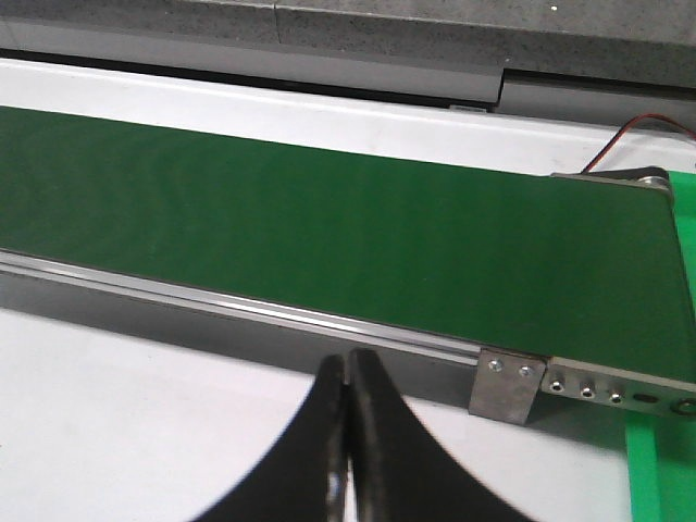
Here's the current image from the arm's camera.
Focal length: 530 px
> Where along the depth axis is the surface at x=508, y=124, counting from the camera?
53.1 cm.
> Guess how far the green belt @ x=326, y=228 is from the lens.
34.3 cm.
> So is the surface at x=35, y=454 further from the camera than 60 cm, would you say? Answer yes or no.
No.
> For the log: distance between the green belt @ x=326, y=228 and the surface at x=145, y=310?
14.8 cm.
